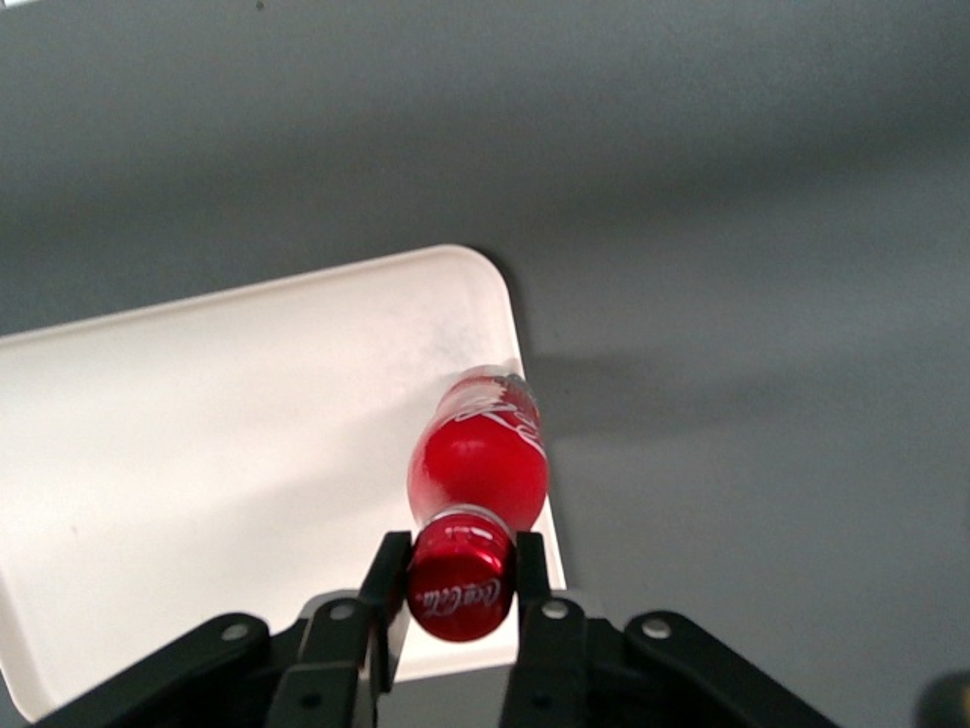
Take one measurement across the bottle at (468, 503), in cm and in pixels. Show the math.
Real size ≈ 4.4 cm
Edges: (411, 503), (541, 503)
Size in the image = 541 - 411 = 130 px
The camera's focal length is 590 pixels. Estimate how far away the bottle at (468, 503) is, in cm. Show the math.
Depth = focal length * real size / size in the image = 590 * 4.4 / 130 = 20.0 cm
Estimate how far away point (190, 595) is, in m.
0.373
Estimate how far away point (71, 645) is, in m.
0.380
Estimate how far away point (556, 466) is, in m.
0.356
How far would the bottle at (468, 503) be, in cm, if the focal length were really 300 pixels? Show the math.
Depth = focal length * real size / size in the image = 300 * 4.4 / 130 = 10.2 cm
